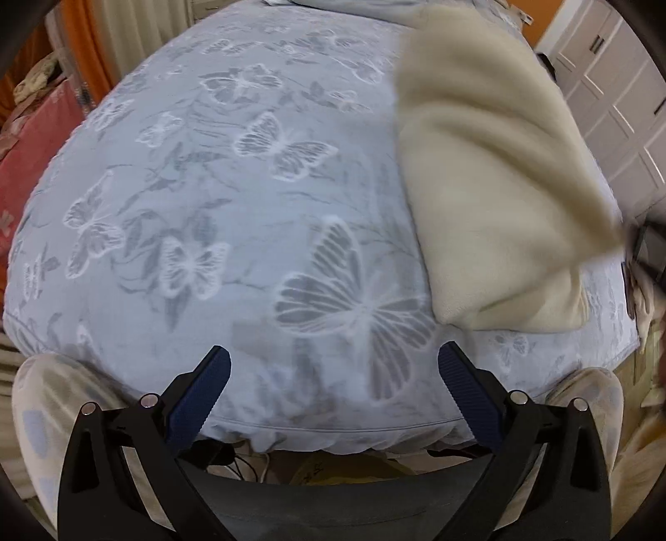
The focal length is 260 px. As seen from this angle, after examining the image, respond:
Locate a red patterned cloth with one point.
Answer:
(28,137)

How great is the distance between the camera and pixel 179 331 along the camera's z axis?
17.9 centimetres

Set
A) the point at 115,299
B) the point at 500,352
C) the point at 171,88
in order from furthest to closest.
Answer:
1. the point at 171,88
2. the point at 500,352
3. the point at 115,299

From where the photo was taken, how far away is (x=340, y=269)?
0.219 metres

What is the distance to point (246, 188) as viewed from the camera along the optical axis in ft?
0.762

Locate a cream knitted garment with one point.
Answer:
[491, 174]

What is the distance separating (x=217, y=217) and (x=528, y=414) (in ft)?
0.827

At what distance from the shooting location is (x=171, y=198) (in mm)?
216

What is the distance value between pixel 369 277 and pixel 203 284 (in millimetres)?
142

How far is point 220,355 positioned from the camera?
0.101 metres

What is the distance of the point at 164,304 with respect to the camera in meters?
0.183

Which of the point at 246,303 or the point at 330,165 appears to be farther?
the point at 330,165

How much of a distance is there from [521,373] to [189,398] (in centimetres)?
30.6

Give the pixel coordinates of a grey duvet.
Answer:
(340, 4)

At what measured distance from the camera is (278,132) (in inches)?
10.49

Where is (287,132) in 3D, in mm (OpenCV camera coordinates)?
(-53, -163, 268)

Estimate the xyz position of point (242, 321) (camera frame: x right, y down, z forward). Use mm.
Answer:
(-71, 40, 191)

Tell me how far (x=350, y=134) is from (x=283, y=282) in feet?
0.660

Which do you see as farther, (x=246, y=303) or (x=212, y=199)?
(x=212, y=199)

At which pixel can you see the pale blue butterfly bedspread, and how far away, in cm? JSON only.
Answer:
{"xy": [233, 200], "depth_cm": 22.6}

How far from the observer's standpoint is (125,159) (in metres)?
0.223
